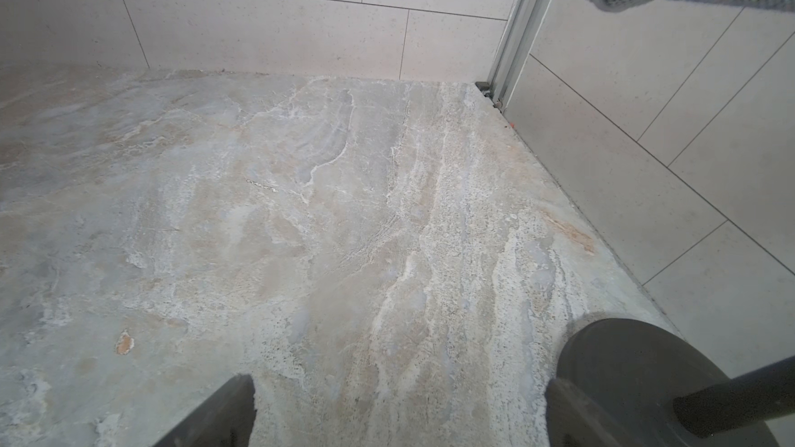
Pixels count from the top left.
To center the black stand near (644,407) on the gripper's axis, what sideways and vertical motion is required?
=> 12.3 centimeters to the right, 5.9 centimeters down
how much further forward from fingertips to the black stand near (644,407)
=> about 3.5 centimeters
